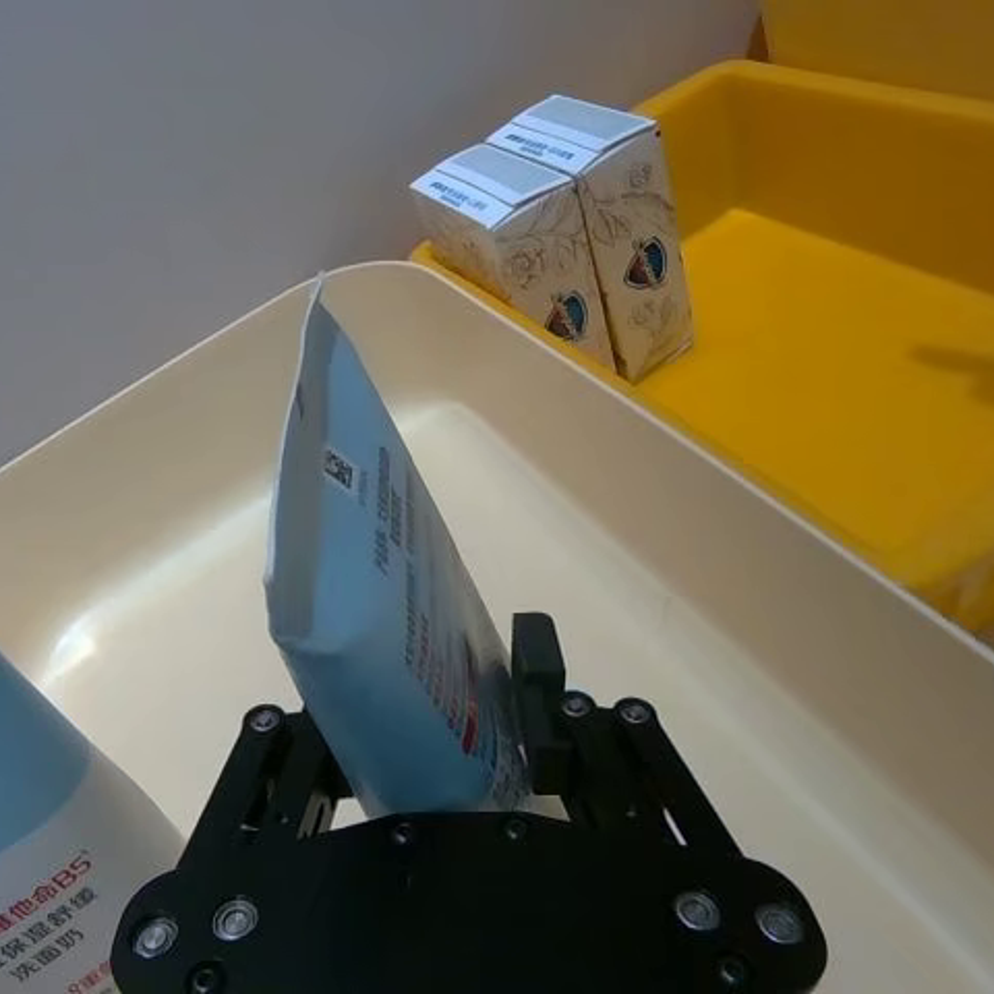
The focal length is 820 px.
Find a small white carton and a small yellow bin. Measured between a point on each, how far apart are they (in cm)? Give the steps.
Small white carton: at (502, 216), depth ≈ 27.4 cm
Small yellow bin: at (879, 232), depth ≈ 33.5 cm
Gap across the image ≈ 16.5 cm
Depth gap = 33.5 - 27.4 = 6.1 cm
Distance = √(gap across the image² + depth gap²) = √(16.5² + 6.1²) = 17.6 cm
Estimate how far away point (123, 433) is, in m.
0.341
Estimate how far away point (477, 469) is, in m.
0.343
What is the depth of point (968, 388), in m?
0.285
